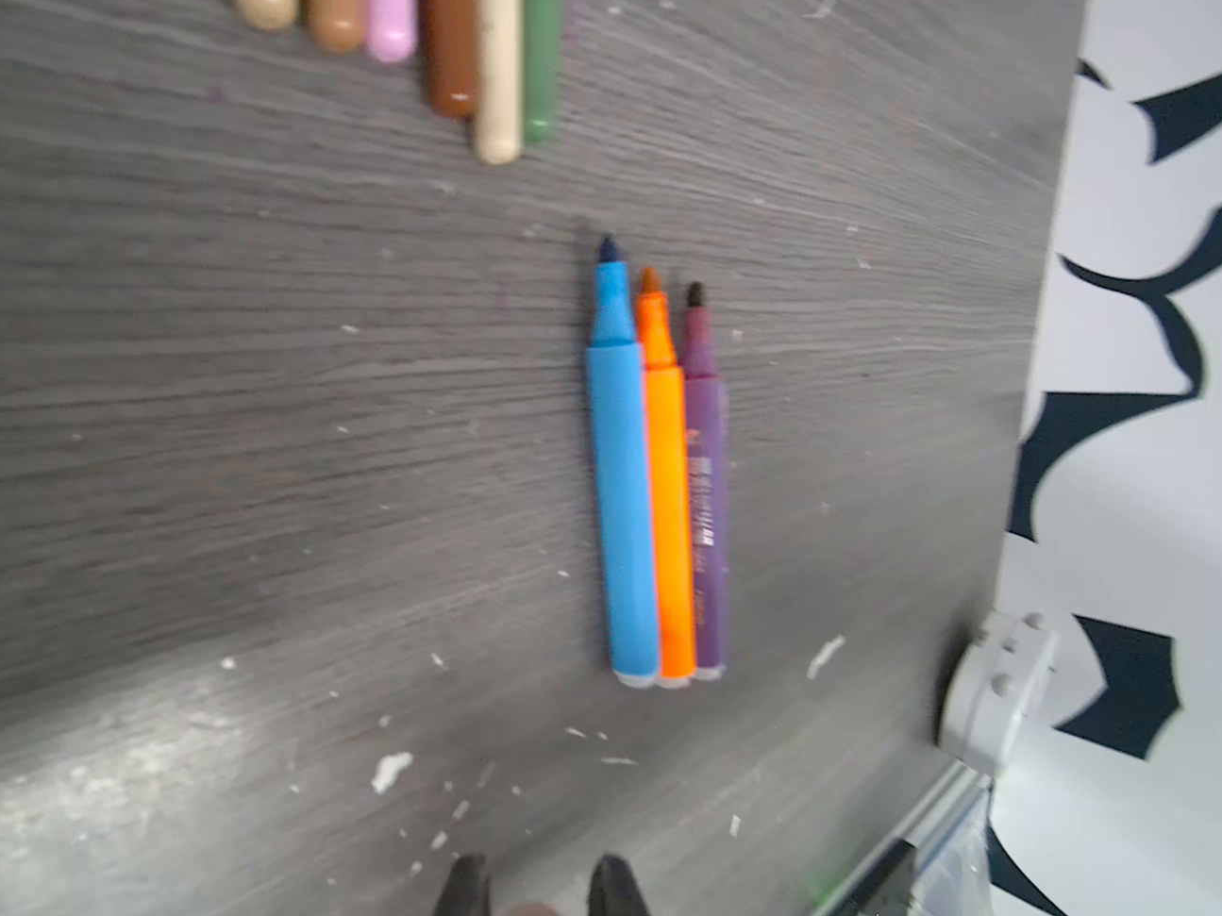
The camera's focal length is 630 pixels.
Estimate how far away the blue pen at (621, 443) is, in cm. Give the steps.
True size ≈ 12.1 cm
Endpoints: (604, 239), (642, 686)
Size in the image = √((642 - 604)² + (686 - 239)²) = 449 px
Depth = focal length × true size / size in the image = 630 × 12.1 / 449 = 17.0 cm
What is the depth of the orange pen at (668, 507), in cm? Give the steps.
True size ≈ 12.1 cm
Endpoints: (656, 271), (678, 687)
Size in the image = √((678 - 656)² + (687 - 271)²) = 417 px
Depth = focal length × true size / size in the image = 630 × 12.1 / 417 = 18.3 cm
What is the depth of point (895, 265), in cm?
29.0
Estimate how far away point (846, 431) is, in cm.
28.8
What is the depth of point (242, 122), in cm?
11.4
